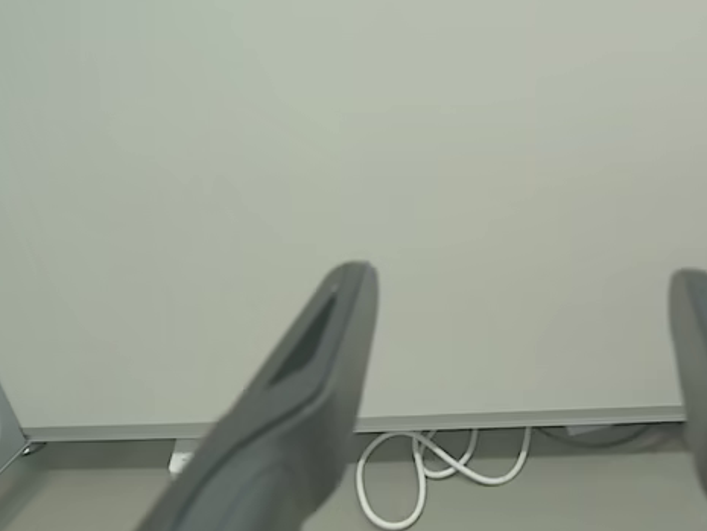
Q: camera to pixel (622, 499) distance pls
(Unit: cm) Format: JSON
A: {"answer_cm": 75.3}
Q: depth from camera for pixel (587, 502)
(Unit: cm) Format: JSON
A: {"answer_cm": 76.3}
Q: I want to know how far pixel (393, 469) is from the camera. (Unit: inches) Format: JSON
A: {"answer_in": 34.8}
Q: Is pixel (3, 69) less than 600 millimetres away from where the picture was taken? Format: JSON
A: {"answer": false}
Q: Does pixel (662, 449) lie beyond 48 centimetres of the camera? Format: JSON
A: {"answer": true}
